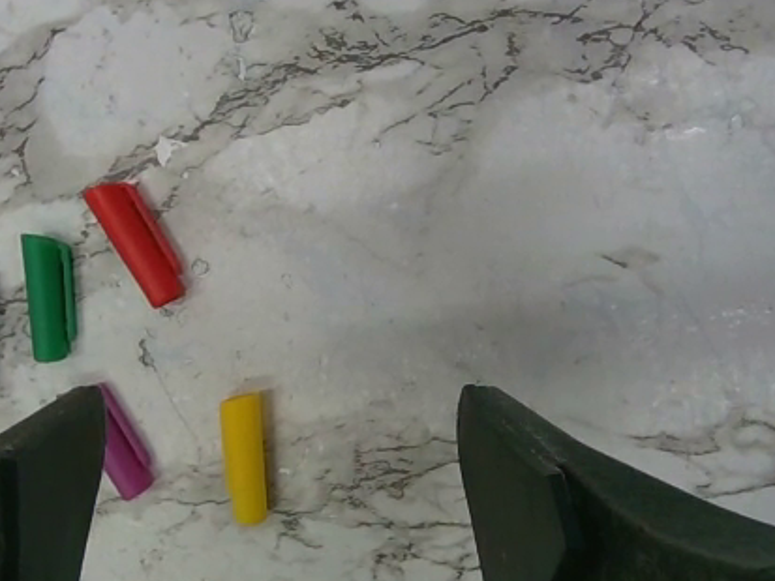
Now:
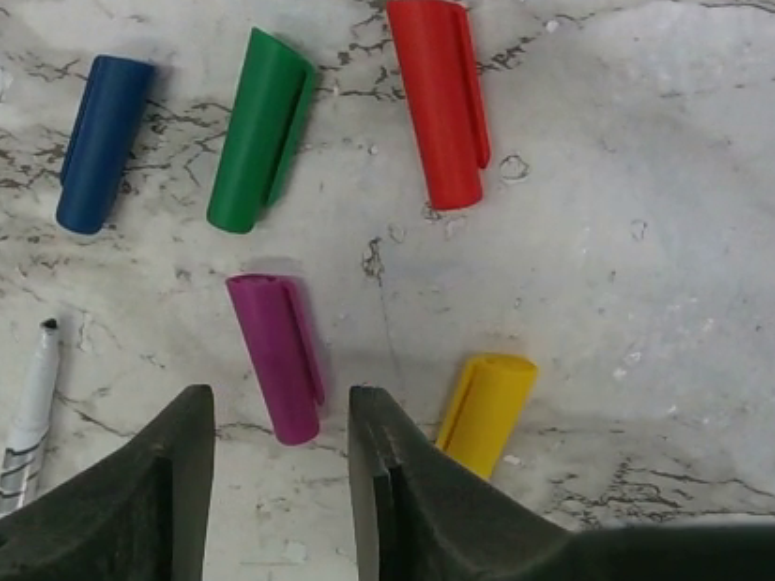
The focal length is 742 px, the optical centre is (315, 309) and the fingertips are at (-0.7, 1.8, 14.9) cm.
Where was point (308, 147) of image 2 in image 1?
[84, 294]
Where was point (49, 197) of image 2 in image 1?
out of view
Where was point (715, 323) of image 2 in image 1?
[363, 326]
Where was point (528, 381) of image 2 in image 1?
[258, 405]
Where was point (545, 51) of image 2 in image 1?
[188, 191]
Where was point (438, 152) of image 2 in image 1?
[142, 272]
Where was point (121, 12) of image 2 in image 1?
out of view
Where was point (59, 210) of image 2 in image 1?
out of view
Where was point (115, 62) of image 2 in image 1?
out of view
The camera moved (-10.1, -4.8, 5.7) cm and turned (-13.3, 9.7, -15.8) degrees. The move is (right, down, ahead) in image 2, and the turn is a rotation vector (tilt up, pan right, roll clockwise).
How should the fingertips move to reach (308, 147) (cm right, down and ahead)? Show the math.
Match in image 1: (84, 294)
Lens distortion: small
Corrected for the turn = (84, 294) rotated by (13.3, -9.7, 15.8) degrees = (-36, 22)
Disparity in x = -36 - 308 = -344 px
Pixels from centre = -36 - 315 = -351 px
Depth = (focal length · move right - pixels from centre · move ahead) / disparity = (742 · (-10.1) - (-351) · 5.7) / (-344) = (-7494.2 - (-2000.7)) / (-344) = -5493.5 / (-344) = 16.0 cm
Right of the camera = (x - centre x) · depth / focal length = (308 - 315) · 16.0 / 742 = -0.2 cm
Down from the camera = (y - centre y) · depth / focal length = (147 - 309) · 16.0 / 742 = -3.5 cm
Offset = (right, down, depth) - fingertips = (-0.2, -3.5, 16.0) - (-0.7, 1.8, 14.9) = (0.5, -5.3, 1.1) cm
Between the fingers? no
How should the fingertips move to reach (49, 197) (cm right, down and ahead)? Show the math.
Match in image 1: out of view, so can't triangulate
Depth by eye ≈ 17.7 cm
Right of the camera = (x - centre x) · depth / focal length = (49 - 315) · 17.7 / 742 = -6.3 cm
Down from the camera = (y - centre y) · depth / focal length = (197 - 309) · 17.7 / 742 = -2.7 cm
Offset = (right, down, depth) - fingertips = (-6.3, -2.7, 17.7) - (-0.7, 1.8, 14.9) = (-5.6, -4.5, 2.8) cm
Between the fingers? no
